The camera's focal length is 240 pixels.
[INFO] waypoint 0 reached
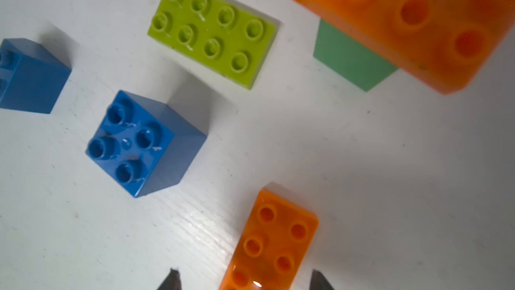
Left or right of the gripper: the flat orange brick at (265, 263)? Pretty sure it's right.
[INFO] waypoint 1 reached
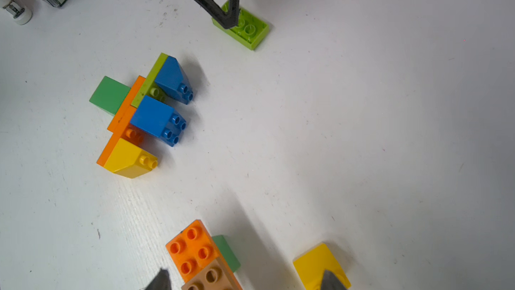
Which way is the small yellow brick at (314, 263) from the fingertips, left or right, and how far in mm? My estimate is 60 mm right.
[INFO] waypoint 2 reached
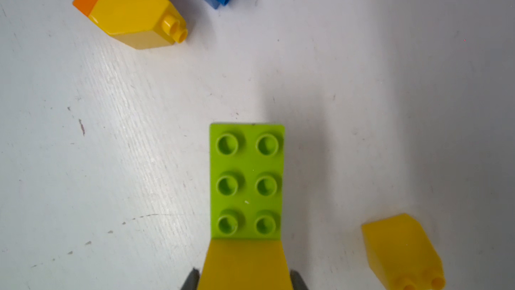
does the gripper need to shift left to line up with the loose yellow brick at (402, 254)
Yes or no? No.
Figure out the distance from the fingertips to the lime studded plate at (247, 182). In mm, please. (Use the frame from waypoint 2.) I estimate 38 mm.
